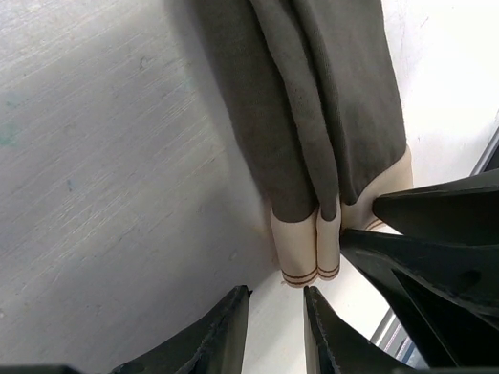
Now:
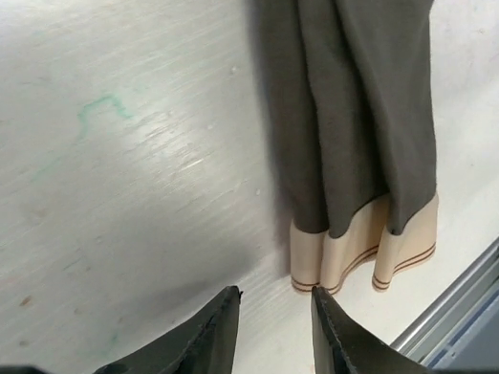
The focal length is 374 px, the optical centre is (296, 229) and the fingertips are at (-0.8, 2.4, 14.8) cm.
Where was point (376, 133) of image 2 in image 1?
[327, 107]
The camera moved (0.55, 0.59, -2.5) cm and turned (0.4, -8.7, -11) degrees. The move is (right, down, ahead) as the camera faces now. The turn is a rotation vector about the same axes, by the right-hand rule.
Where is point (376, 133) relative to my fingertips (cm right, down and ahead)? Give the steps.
Match in image 1: (327, 107)
Lens distortion: small
With the camera's turn undone = (327, 107) rotated by (-0.4, 8.7, 11) degrees = (408, 120)
Shift in x = 408 − 376 = 32 px
Pixels from centre = 408 − 296 = 112 px
Depth = (focal length × move right − pixels from centre × move ahead) / shift = (374 × 0.55 − 112 × (-2.5)) / 32 = (205.7 − (-280)) / 32 = 485.7 / 32 = 15.2 cm
Right of the camera = (x − centre x) × depth / focal length = (376 − 296) × 15.2 / 374 = 3.3 cm
Down from the camera = (y − centre y) × depth / focal length = (133 − 229) × 15.2 / 374 = -3.9 cm
From the fingertips = (right, down, depth) − fingertips = (3.3, -3.9, 15.2) − (-0.8, 2.4, 14.8) = (4.1, -6.3, 0.4) cm
Would closing now pinch that exact spot? no
